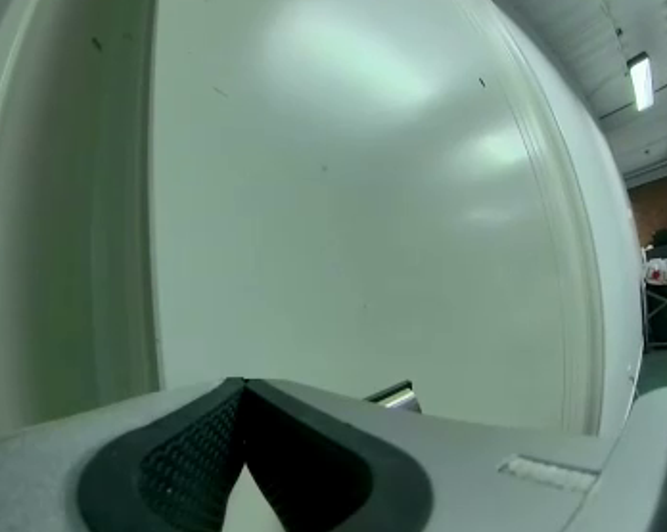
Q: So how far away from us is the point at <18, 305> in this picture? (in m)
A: 0.090 m
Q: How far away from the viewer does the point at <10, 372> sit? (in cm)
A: 8.3 cm
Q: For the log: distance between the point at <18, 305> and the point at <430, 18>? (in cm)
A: 51.4 cm
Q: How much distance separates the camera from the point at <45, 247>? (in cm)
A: 10.1 cm
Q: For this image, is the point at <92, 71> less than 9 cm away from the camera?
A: nope
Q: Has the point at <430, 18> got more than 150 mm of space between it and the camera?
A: yep
